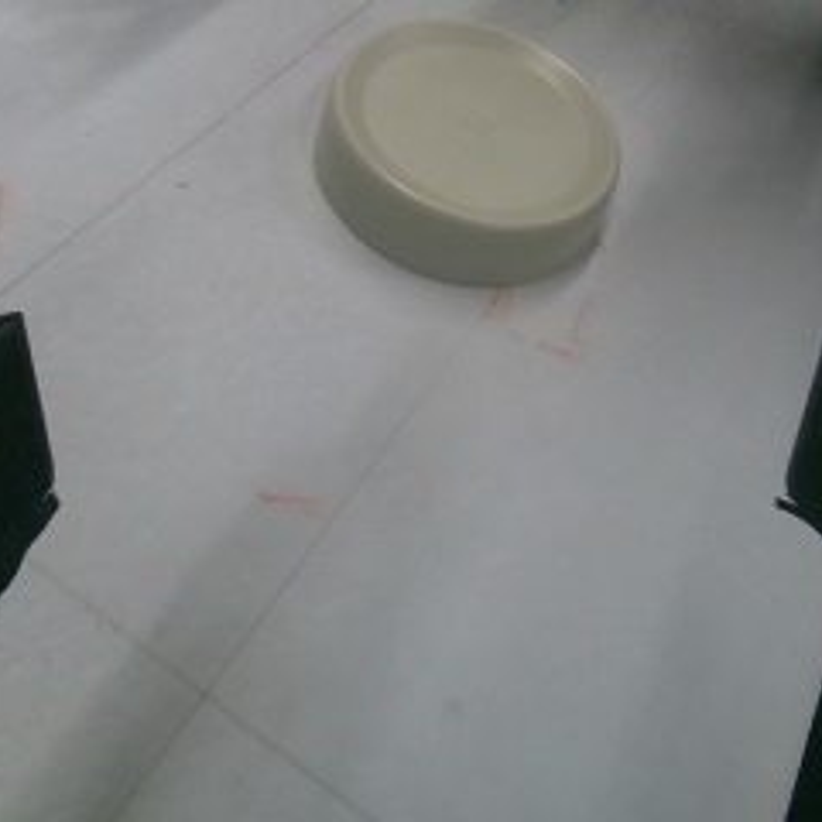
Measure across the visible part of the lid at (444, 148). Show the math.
Physical size ≈ 7.9 cm
Opposite edges: (325, 111), (609, 199)
Apparent size = sqrt((609 - 325)^2 + (199 - 111)^2) = 297 px
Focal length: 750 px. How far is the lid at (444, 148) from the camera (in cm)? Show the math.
Depth = focal length * physical size / apparent size = 750 * 7.9 / 297 = 19.9 cm
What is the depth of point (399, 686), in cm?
14.7
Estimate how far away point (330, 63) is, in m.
0.231
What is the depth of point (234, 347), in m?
0.175
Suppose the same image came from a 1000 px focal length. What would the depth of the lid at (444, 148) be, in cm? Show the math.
Depth = focal length * physical size / apparent size = 1000 * 7.9 / 297 = 26.6 cm
